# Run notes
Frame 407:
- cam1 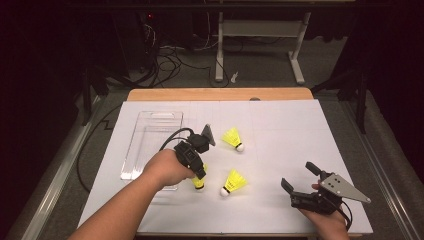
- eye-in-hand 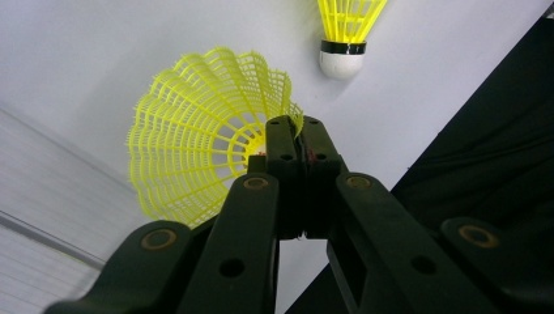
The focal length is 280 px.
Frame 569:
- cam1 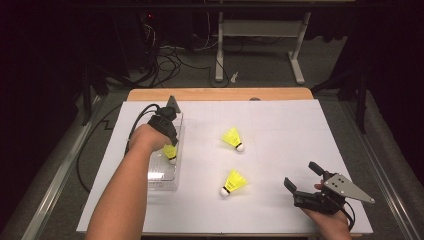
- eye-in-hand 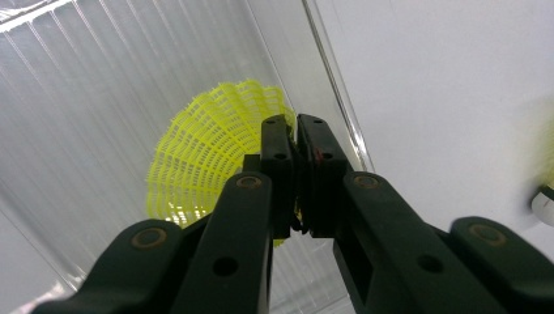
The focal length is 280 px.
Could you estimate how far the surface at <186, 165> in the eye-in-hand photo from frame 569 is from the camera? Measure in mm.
about 133 mm

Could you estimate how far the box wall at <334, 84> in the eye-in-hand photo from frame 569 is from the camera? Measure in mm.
about 157 mm

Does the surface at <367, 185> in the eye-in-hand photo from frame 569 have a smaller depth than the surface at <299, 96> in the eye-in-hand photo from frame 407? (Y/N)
Y

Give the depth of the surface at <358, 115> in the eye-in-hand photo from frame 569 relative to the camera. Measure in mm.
about 165 mm

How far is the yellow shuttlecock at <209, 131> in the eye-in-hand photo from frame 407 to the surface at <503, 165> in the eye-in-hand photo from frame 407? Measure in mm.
about 336 mm

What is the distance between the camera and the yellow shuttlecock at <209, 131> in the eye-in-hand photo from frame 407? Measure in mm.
about 162 mm

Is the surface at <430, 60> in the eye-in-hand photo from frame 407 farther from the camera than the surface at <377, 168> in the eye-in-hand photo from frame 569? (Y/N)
Y

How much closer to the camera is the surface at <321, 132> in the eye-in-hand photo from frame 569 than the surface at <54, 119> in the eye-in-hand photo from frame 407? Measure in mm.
52 mm

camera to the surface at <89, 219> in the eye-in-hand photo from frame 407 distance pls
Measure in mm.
about 170 mm

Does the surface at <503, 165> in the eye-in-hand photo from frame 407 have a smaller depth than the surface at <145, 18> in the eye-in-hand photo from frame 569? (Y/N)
N

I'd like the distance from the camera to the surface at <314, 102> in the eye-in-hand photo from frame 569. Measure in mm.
about 158 mm

